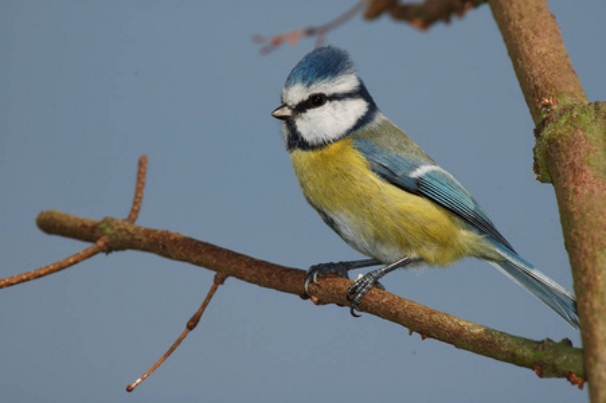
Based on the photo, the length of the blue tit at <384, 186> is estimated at 11.3 centimetres.
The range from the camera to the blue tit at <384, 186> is 30.9 centimetres.
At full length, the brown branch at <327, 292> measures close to 15.2 centimetres.
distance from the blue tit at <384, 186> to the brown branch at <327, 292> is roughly 3.8 centimetres
